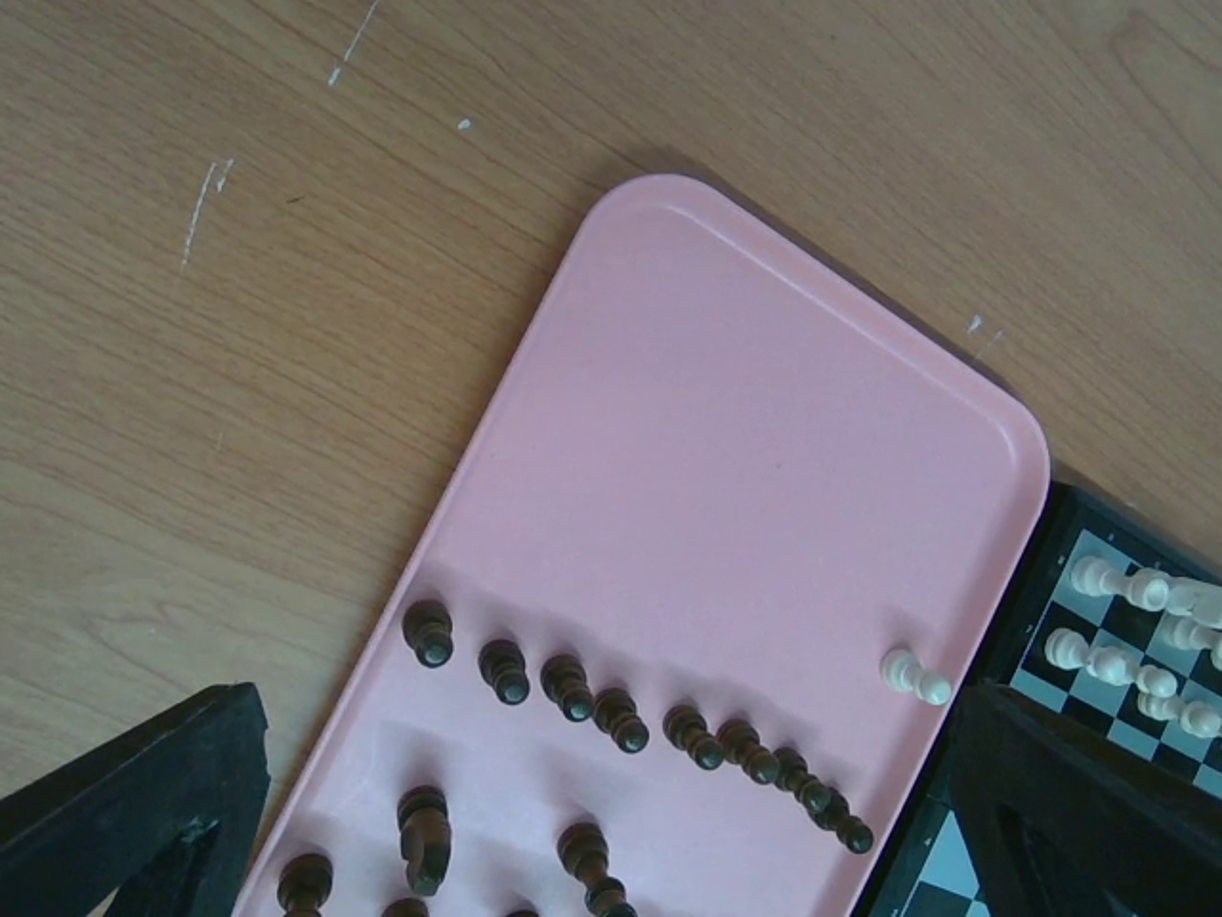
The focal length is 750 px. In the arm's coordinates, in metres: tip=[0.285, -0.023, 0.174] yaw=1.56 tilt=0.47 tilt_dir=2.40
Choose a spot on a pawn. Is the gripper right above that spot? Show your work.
Pawn: at (426, 621)
Going straight down, the gripper lands at: (456, 527)
Gap right in the image ≈ -0.011 m
Gap up in the image ≈ -0.028 m
Image right, in the arm's axes = (cos(yaw), sin(yaw)) = (cos(1.56), sin(1.56)) = (0.011, 1.000)
Image up, in the arm's axes = (-sin(yaw), cos(yaw)) = (-1.000, 0.011)
Move = gap right × image right + gap up × image up = -0.011 × (0.011, 1.000) + (-0.028) × (-1.000, 0.011) = (0.028, -0.011) m
New position = tip + move = (0.285, -0.023) + (0.028, -0.011) = (0.313, -0.034) m
Distance to move = √(0.028² + (-0.011)²) = 0.030 m
Lined up (within 0.02 m)? 0.030 ≥ 0.02, so no
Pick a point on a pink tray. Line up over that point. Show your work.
Pink tray: at (732, 486)
Going straight down, the gripper lands at: (456, 527)
Gap right in the image ≈ 0.100 m
Gap up in the image ≈ 0.009 m
Image right, in the arm's axes = (cos(yaw), sin(yaw)) = (cos(1.56), sin(1.56)) = (0.011, 1.000)
Image up, in the arm's axes = (-sin(yaw), cos(yaw)) = (-1.000, 0.011)
Move = gap right × image right + gap up × image up = 0.100 × (0.011, 1.000) + 0.009 × (-1.000, 0.011) = (-0.008, 0.100) m
New position = tip + move = (0.285, -0.023) + (-0.008, 0.100) = (0.277, 0.077) m
Distance to move = √((-0.008)² + 0.100²) = 0.100 m
Lined up to begin with (within 0.02 m)? 0.100 ≥ 0.02, so no
